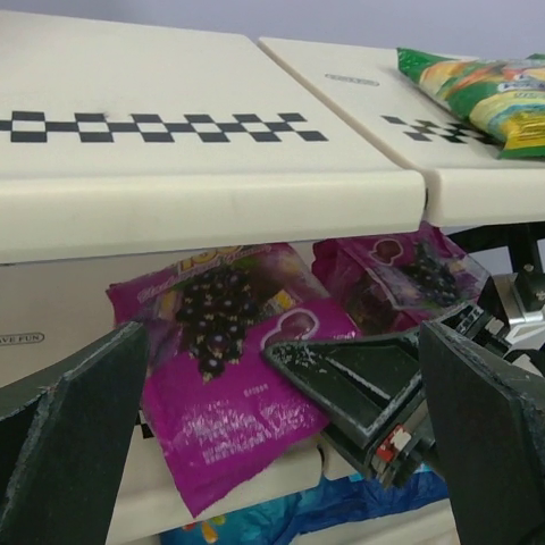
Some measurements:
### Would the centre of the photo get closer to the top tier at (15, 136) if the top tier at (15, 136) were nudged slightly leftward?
no

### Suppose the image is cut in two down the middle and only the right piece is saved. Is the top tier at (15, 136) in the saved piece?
no

